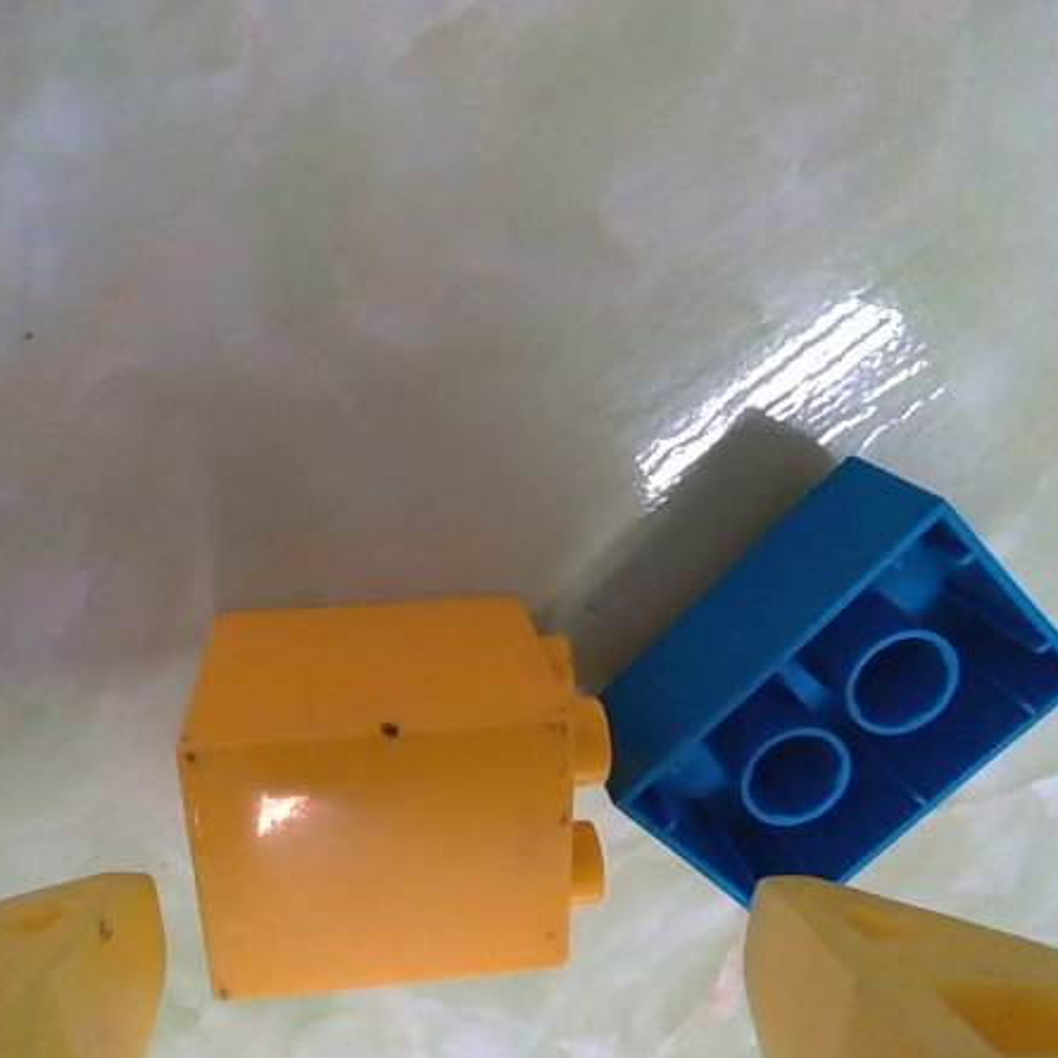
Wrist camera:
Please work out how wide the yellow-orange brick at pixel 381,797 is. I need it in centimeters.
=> 4.3cm
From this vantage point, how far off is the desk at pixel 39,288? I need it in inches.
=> 4.0in
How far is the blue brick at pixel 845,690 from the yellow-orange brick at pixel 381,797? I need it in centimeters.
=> 5.3cm
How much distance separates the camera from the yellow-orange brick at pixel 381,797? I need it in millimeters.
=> 92mm
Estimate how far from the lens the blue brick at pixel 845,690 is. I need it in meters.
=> 0.105m
